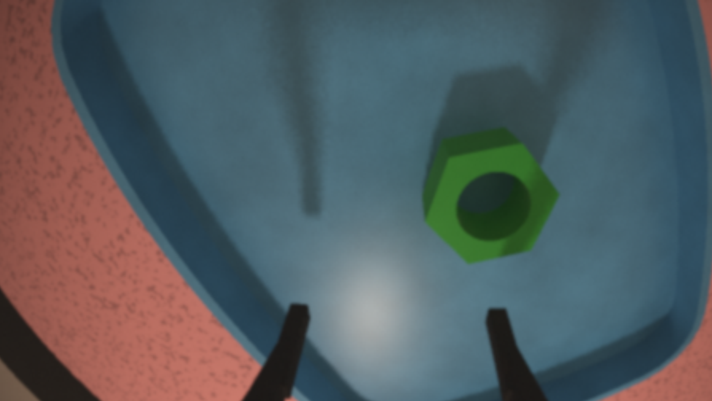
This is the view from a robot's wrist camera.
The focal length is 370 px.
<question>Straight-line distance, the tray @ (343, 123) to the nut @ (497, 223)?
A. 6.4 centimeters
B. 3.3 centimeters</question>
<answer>A.</answer>
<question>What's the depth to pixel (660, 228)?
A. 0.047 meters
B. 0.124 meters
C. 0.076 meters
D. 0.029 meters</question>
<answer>B.</answer>
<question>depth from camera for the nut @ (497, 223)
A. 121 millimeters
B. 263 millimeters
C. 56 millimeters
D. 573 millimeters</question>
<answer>A.</answer>
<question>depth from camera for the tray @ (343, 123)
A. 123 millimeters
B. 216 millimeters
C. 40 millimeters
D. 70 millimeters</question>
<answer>A.</answer>
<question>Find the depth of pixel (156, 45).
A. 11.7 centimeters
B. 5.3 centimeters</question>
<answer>A.</answer>
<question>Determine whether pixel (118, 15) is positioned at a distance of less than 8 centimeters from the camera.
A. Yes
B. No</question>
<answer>B.</answer>
